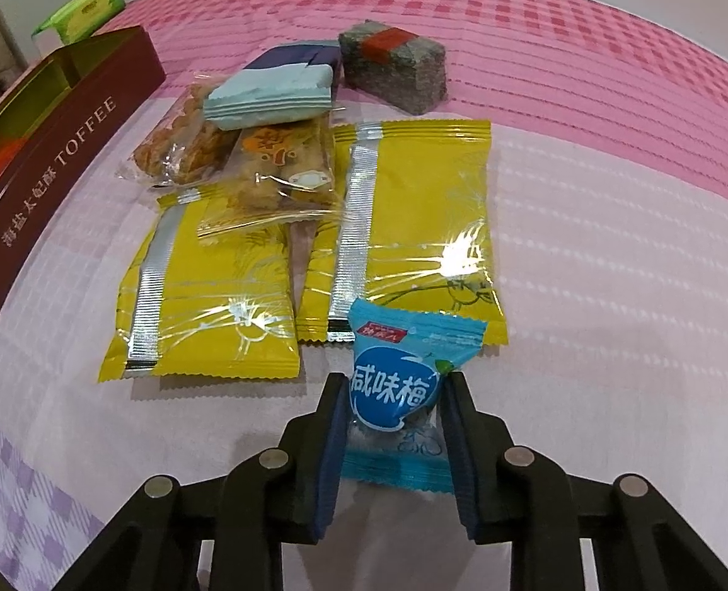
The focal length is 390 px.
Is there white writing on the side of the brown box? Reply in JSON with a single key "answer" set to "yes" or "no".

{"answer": "yes"}

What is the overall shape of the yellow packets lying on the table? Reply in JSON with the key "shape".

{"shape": "rectangular"}

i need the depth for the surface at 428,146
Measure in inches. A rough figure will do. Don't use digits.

six inches

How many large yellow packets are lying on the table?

There are two large yellow packets.

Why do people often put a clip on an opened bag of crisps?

To keep them crisp

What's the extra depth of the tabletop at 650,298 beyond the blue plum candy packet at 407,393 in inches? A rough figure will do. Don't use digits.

one inch

